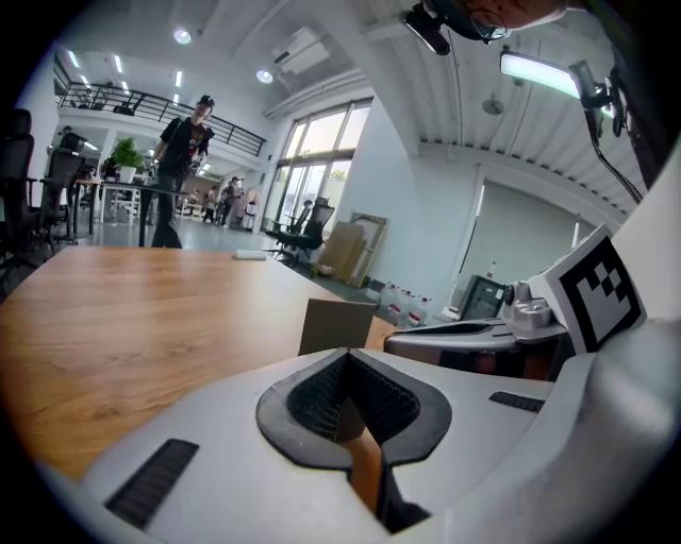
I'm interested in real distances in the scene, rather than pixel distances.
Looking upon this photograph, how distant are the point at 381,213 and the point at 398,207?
0.281 meters

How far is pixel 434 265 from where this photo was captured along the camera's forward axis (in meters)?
2.079

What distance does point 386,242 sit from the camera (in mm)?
2417

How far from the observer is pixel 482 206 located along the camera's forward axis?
1.789 m

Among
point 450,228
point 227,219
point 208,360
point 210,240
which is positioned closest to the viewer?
point 208,360

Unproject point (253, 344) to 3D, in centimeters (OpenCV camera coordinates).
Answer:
(-16.6, 13.6, 25.9)

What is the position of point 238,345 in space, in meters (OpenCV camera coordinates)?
(-0.187, 0.134, 0.242)

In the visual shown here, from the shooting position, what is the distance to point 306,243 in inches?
84.49

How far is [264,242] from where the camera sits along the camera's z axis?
343.2 centimetres

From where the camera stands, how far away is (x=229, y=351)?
0.726 ft

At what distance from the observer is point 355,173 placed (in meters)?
2.679

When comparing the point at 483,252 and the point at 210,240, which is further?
the point at 210,240

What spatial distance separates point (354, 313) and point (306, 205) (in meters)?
2.504

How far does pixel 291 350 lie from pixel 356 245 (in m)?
2.311

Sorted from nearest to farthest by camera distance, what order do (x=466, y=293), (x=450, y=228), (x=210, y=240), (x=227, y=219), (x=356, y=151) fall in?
(x=466, y=293)
(x=450, y=228)
(x=210, y=240)
(x=356, y=151)
(x=227, y=219)

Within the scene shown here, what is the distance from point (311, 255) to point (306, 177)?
236.1cm

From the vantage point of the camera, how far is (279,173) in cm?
424.6

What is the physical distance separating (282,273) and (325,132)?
461.0 centimetres

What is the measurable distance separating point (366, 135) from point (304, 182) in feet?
6.028

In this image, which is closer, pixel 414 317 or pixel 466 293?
pixel 466 293

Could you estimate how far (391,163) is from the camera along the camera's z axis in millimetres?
2353

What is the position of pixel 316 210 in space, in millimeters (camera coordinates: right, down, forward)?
(-414, -913, 2333)

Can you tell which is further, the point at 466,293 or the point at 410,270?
the point at 410,270
